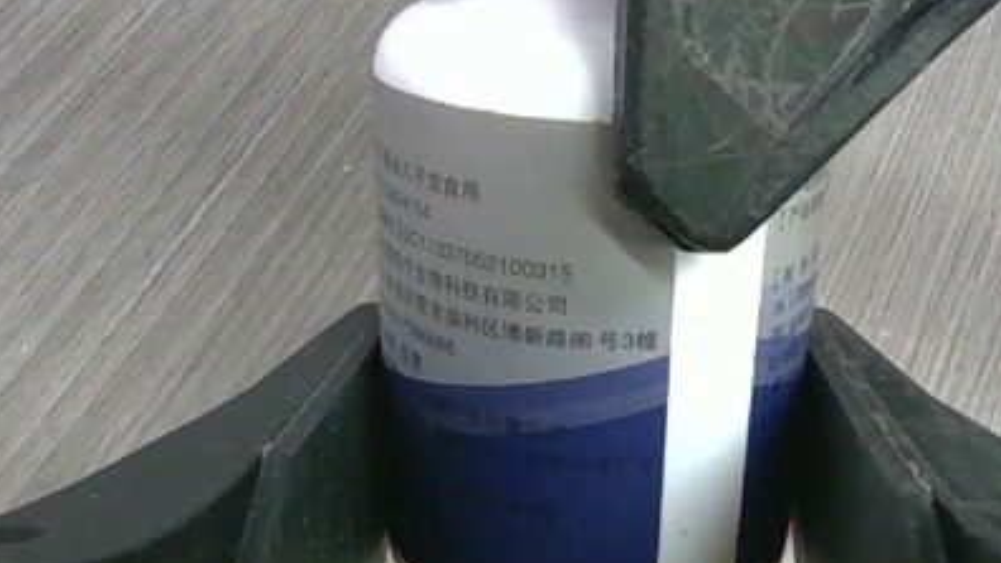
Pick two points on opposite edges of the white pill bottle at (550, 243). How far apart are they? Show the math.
Physical size ≈ 4.6 cm
Edge pixels: (380, 243), (815, 243)
Size in pixels = 815 - 380 = 435 px
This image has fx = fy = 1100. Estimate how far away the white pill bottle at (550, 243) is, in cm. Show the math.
Depth = focal length · physical size / size in pixels = 1100 · 4.6 / 435 = 11.6 cm
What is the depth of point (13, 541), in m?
0.07
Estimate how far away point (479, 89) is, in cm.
10.3
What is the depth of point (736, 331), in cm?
11.1
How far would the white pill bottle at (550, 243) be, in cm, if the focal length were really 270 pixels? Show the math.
Depth = focal length · physical size / size in pixels = 270 · 4.6 / 435 = 2.9 cm
